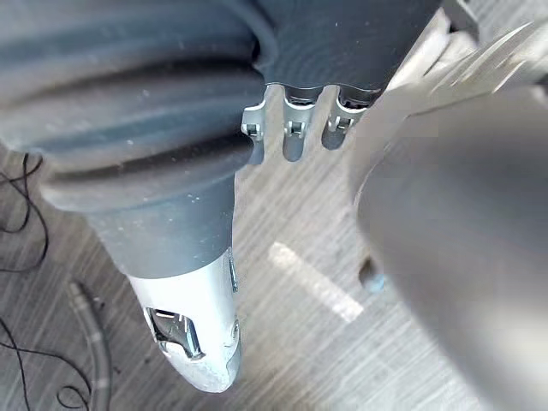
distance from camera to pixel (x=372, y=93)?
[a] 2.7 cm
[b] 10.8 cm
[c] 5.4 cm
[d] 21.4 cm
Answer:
[b] 10.8 cm
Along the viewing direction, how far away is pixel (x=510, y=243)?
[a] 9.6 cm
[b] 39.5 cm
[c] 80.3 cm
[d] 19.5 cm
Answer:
[a] 9.6 cm
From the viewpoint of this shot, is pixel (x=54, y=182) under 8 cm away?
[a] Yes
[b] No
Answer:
[a] Yes
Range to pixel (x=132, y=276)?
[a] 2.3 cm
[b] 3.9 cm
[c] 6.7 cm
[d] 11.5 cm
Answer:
[c] 6.7 cm
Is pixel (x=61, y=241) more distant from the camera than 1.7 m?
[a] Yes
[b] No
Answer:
[b] No
